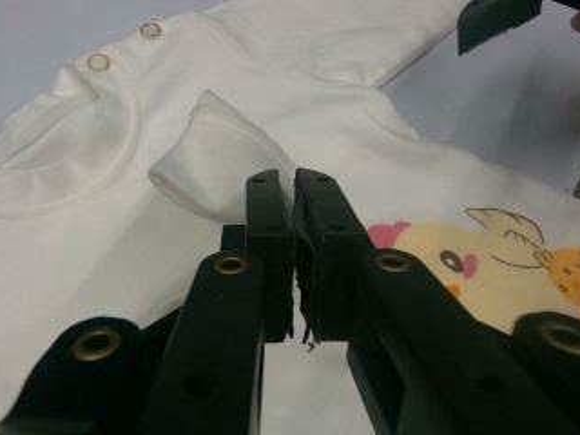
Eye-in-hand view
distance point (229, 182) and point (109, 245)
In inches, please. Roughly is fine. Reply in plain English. Measured in 3D, the distance from point (229, 182) to point (109, 245) is 3 inches.
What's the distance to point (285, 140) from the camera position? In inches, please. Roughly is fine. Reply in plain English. Seen from the camera, point (285, 140) lies at a depth of 9 inches.
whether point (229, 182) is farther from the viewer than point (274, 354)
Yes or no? no
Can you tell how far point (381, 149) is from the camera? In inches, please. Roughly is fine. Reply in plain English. Seen from the camera, point (381, 149) lies at a depth of 9 inches.
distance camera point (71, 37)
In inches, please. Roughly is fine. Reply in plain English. The distance between the camera and point (71, 37) comes out to 9 inches.
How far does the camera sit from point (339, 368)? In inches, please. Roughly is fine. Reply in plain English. The distance from the camera to point (339, 368) is 7 inches.
